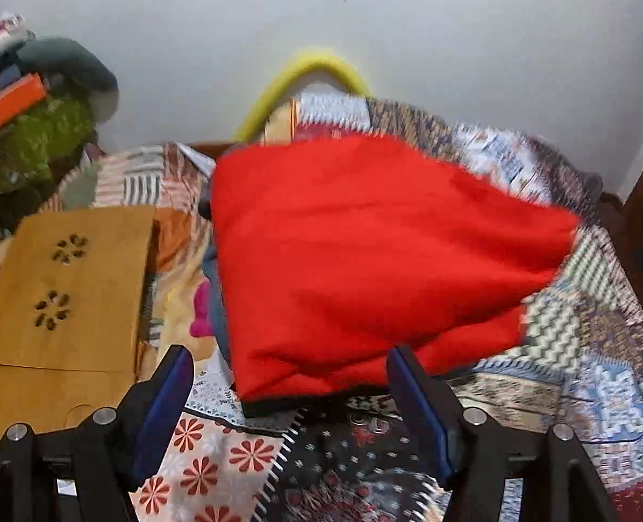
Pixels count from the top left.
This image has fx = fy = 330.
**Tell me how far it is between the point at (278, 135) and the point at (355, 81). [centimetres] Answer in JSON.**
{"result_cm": 81.3}

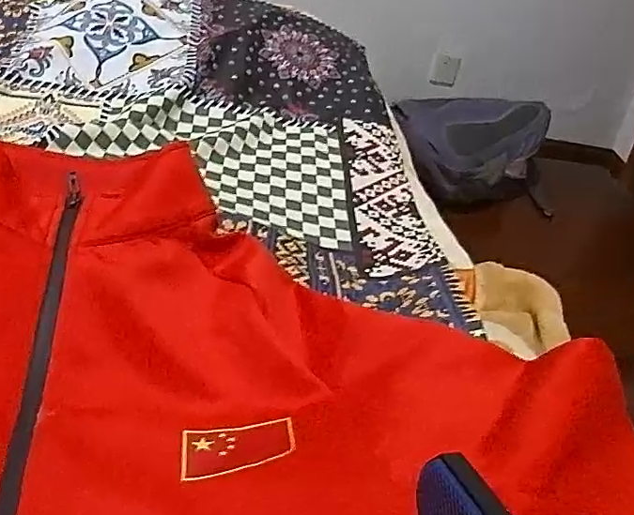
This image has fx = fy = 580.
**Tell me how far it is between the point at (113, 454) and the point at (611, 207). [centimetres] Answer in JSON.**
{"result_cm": 193.0}

